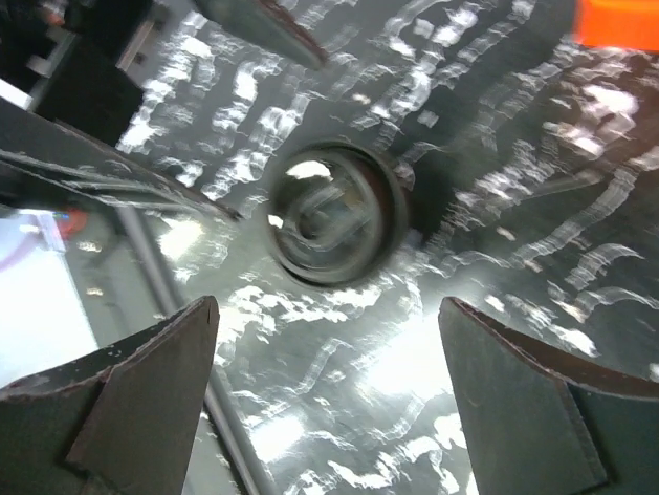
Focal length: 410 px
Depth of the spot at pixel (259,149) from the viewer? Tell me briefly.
Maybe 37.9 cm.
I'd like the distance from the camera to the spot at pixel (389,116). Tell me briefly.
About 32.2 cm from the camera.
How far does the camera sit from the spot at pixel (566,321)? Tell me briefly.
Somewhere near 26.6 cm.
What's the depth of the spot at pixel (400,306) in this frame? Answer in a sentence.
The spot at pixel (400,306) sits about 31.7 cm away.
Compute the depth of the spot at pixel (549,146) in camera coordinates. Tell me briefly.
Maybe 27.1 cm.
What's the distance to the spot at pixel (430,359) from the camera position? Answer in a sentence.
It's roughly 30.7 cm from the lens.
